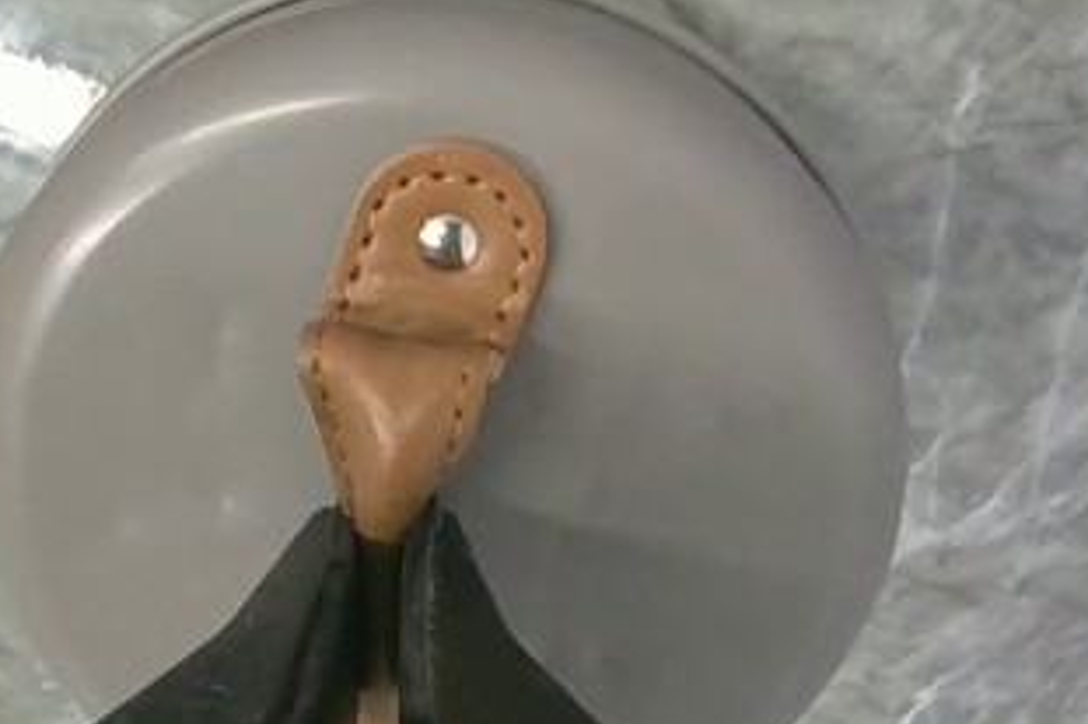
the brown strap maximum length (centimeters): 4
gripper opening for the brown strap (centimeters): 2
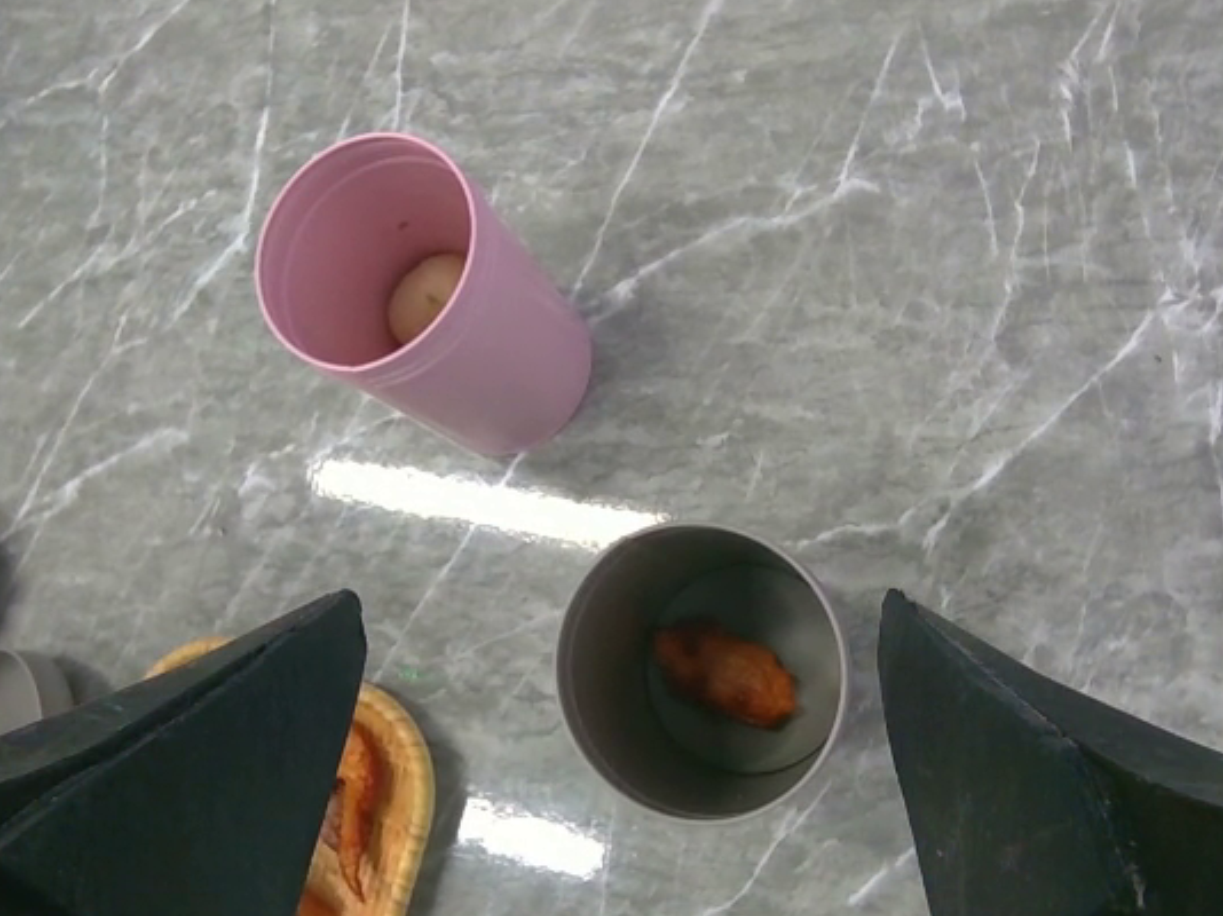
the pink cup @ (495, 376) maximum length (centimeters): 18
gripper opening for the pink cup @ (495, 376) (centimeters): 10
